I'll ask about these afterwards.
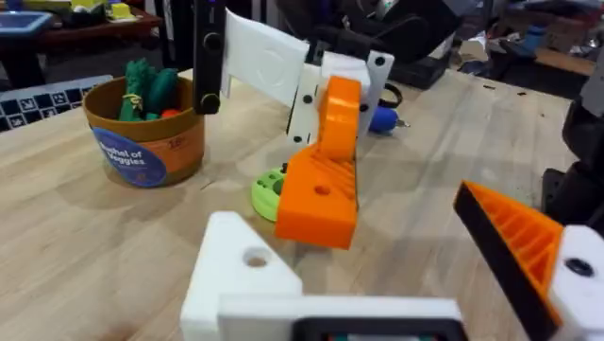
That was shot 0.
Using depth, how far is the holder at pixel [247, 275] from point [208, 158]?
38.7 cm or so.
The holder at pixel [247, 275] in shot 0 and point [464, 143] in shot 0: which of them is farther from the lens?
Point [464, 143] in shot 0, it's more distant.
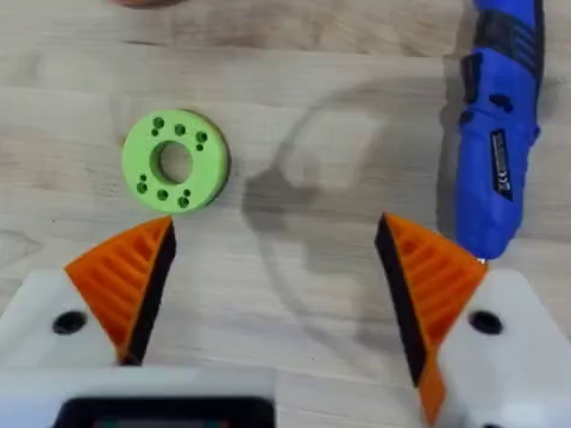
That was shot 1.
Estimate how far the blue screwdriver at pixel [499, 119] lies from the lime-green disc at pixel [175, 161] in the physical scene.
They're about 25.5 cm apart.
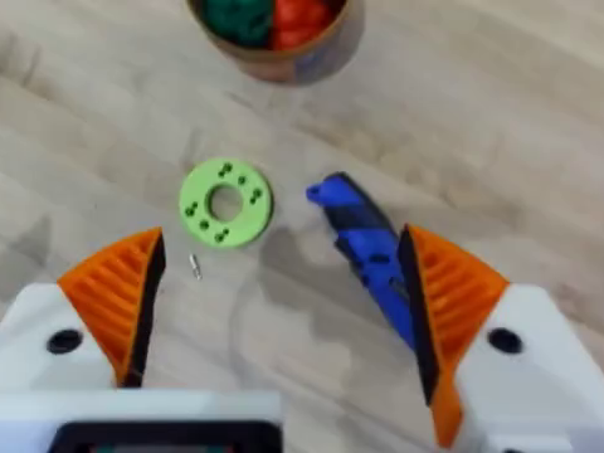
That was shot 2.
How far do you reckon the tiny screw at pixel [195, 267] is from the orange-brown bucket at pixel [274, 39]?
23.0 cm
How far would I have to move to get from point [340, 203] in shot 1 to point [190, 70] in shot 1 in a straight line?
Somewhere around 17.0 cm.
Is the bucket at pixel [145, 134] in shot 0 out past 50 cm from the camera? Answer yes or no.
No
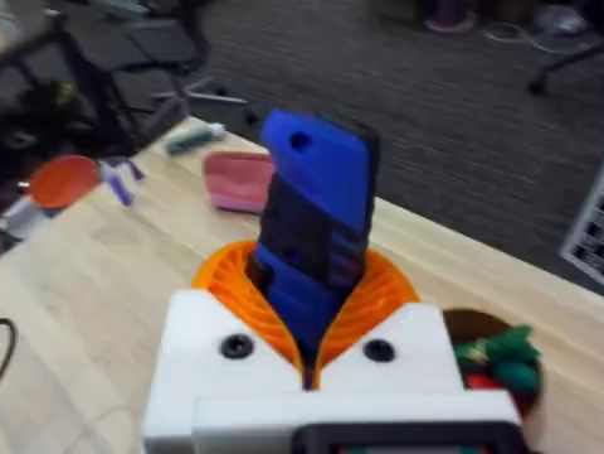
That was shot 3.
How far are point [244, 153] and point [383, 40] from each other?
I get 257.2 cm.
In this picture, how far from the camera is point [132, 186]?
About 93.3 cm.
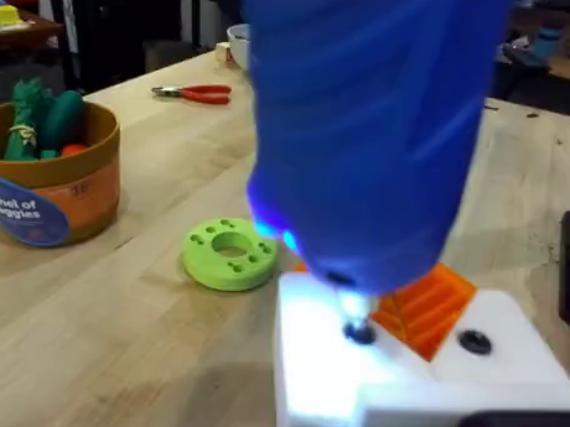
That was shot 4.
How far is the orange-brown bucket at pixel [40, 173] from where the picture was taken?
The camera is 35.6 cm from the orange-brown bucket at pixel [40, 173].
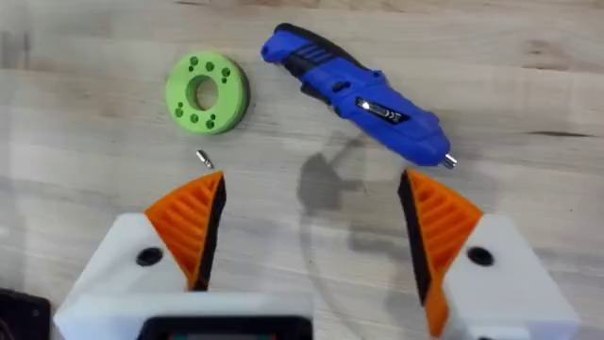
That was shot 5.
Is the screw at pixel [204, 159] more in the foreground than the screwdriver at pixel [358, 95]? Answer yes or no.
No
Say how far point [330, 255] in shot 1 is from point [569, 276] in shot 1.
Just about 19.1 cm.
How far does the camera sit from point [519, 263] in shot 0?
It's 14.7 cm away.
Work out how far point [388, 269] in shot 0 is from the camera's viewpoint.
Its depth is about 35.7 cm.
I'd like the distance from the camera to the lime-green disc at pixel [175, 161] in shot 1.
About 37.8 cm from the camera.
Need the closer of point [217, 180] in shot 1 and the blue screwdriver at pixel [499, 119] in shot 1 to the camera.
The blue screwdriver at pixel [499, 119] in shot 1 is nearer.
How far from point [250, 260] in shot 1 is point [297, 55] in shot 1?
Somewhere around 18.0 cm.
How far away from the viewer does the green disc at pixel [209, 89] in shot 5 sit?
Maybe 38.5 cm.
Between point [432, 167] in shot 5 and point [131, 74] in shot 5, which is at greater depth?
Point [131, 74] in shot 5 is the farther one.
